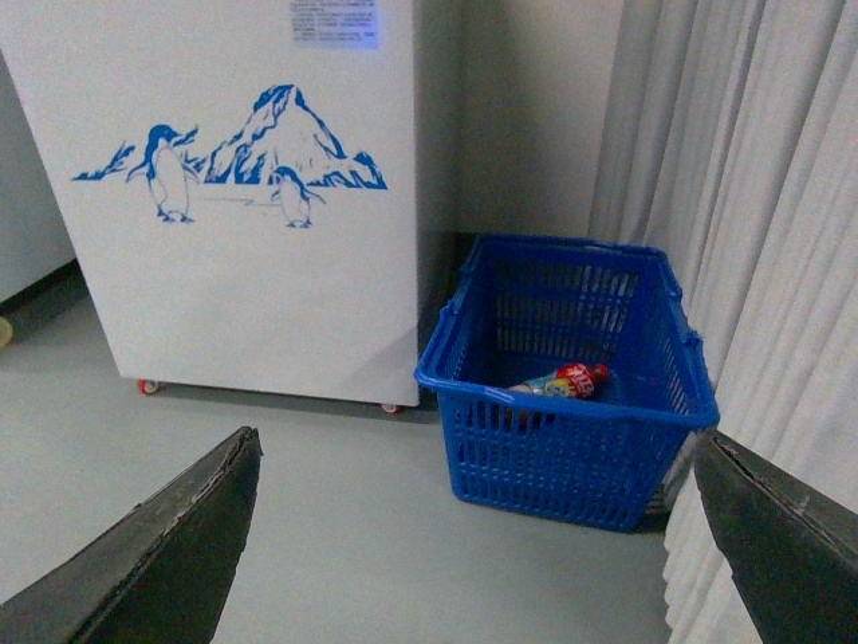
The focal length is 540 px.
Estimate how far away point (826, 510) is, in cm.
7.6
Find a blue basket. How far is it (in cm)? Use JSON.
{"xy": [571, 431], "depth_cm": 64.7}
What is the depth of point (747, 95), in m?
0.50
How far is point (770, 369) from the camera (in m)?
0.43
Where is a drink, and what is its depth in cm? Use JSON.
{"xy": [563, 381], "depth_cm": 87.4}
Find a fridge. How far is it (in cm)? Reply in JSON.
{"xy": [243, 201], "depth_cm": 70.7}
